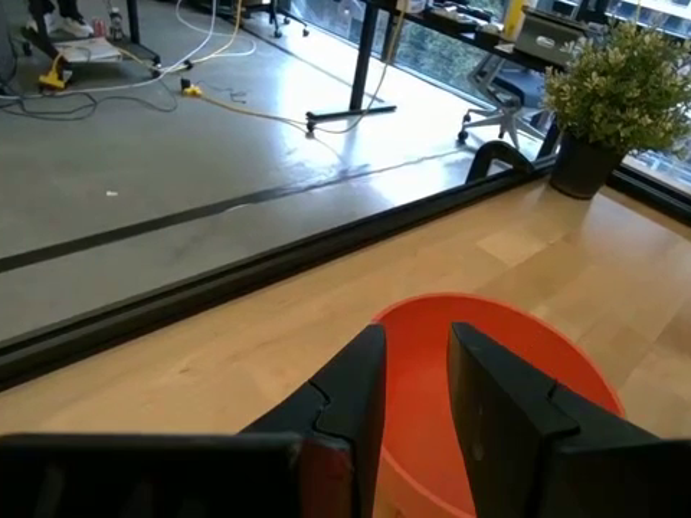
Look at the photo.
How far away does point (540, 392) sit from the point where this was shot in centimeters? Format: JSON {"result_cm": 6.9}
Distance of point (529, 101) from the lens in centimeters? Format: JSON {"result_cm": 307.7}
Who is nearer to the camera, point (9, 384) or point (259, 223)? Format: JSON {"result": "point (9, 384)"}
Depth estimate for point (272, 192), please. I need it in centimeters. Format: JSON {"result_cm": 232.9}
